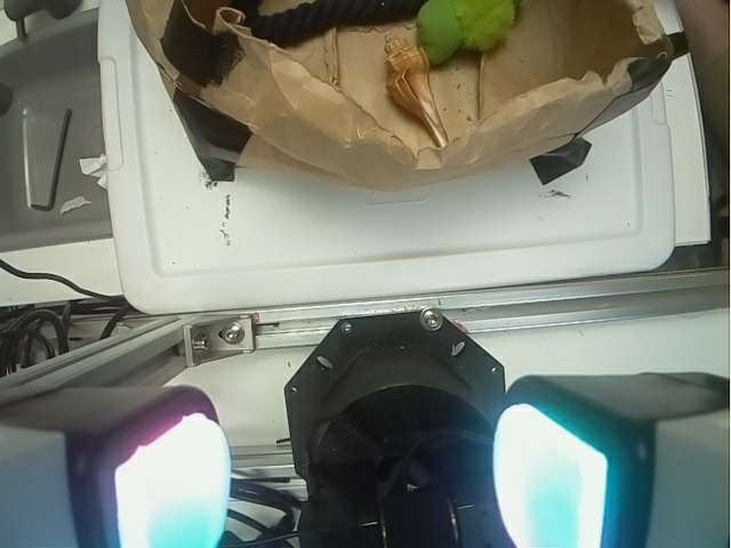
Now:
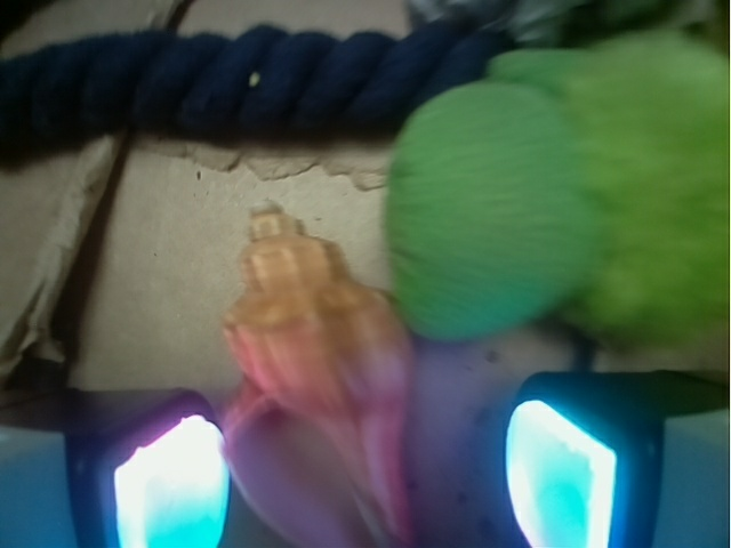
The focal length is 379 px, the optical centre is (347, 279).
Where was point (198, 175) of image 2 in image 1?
[360, 35]
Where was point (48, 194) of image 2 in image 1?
[313, 51]
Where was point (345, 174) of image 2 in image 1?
[402, 26]
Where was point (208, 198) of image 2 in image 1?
[365, 41]
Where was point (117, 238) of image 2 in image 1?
[341, 58]
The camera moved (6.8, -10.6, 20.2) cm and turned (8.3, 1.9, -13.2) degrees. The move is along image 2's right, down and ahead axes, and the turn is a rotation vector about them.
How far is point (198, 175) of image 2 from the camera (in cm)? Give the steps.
Same point in image 1: (360, 35)
Lens distortion: too large to triangulate
Depth ≈ 8.2 cm
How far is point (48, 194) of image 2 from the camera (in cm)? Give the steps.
Same point in image 1: (313, 51)
Lens distortion: too large to triangulate
Depth ≈ 8.1 cm
